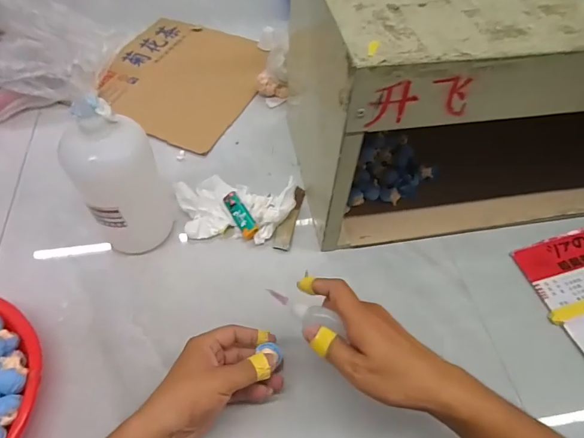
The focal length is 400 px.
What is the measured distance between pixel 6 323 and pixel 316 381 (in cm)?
34.9

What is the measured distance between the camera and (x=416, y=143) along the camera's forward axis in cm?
63.1

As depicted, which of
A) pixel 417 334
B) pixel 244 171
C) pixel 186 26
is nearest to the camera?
pixel 417 334

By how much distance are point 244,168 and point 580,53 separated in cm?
43.4

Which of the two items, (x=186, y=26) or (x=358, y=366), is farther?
(x=186, y=26)

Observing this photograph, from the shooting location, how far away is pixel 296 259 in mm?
534

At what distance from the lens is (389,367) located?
1.125 ft

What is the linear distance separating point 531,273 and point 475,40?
32.4cm

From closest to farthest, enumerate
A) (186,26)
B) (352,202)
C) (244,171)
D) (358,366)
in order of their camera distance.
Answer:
(358,366) < (352,202) < (244,171) < (186,26)

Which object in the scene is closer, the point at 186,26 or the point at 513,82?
the point at 513,82

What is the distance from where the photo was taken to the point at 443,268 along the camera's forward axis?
1.734ft

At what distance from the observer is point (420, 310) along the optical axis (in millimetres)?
490

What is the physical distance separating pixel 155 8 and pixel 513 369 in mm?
990

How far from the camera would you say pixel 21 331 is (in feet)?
1.434

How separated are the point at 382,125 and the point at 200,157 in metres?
0.352

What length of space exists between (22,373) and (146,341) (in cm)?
12.1

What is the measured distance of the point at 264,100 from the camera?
2.386ft

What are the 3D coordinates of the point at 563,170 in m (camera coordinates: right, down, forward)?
(0.400, -0.072, 0.592)

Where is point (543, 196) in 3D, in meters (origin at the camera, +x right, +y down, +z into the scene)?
(0.375, -0.033, 0.601)

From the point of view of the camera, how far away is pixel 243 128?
68.5cm

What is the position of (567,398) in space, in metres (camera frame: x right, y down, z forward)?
(0.331, 0.215, 0.483)

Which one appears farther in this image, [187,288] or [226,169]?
[226,169]

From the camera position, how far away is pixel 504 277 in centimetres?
54.5
